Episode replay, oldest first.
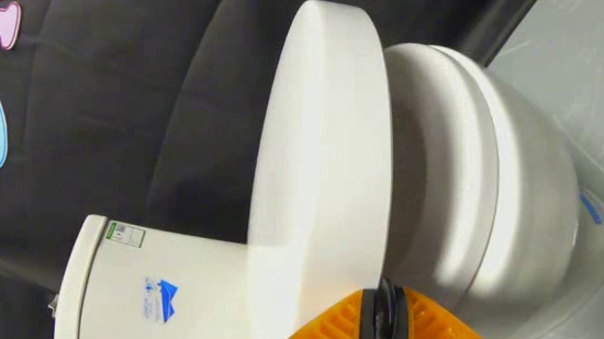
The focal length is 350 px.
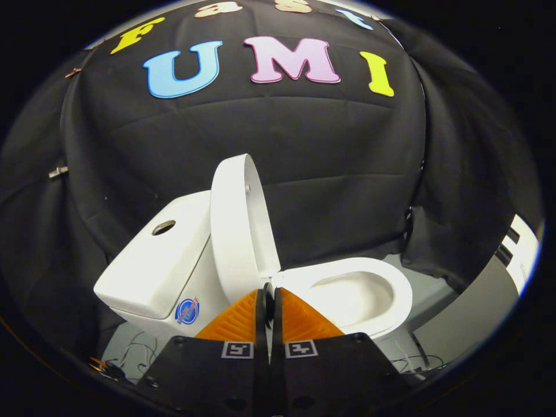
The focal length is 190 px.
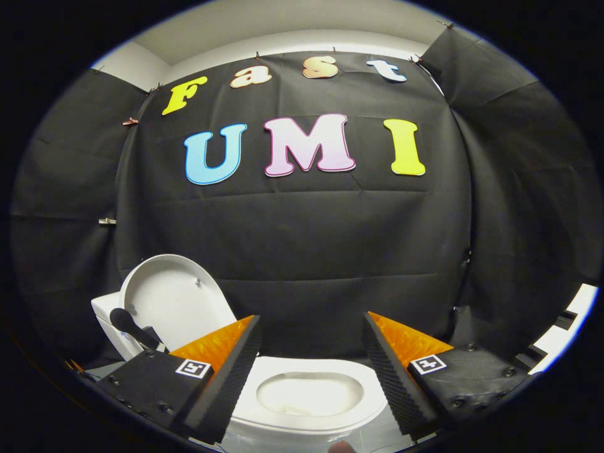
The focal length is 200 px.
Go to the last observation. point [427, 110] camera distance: 72.7 centimetres
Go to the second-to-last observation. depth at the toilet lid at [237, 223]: 14.3 centimetres
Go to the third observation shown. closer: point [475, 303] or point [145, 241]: point [475, 303]
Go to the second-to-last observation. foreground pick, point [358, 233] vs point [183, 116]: point [183, 116]
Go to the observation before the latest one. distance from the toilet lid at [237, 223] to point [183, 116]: 65.2 centimetres
